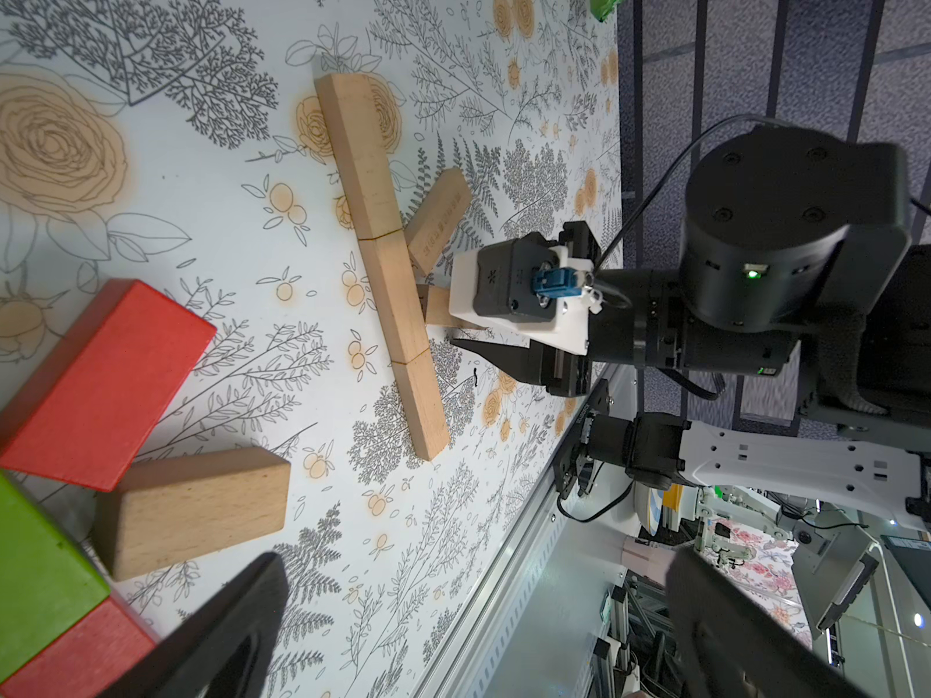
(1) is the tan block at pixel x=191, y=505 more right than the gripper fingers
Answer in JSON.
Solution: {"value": false}
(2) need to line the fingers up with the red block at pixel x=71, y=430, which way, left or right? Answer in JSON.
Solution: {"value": "left"}
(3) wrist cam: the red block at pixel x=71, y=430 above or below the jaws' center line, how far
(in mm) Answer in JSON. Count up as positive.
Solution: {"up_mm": 15}
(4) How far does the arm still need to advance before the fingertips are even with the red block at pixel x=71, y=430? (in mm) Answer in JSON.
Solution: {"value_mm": 31}
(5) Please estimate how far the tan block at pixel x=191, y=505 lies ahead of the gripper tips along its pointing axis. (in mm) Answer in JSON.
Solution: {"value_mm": 42}
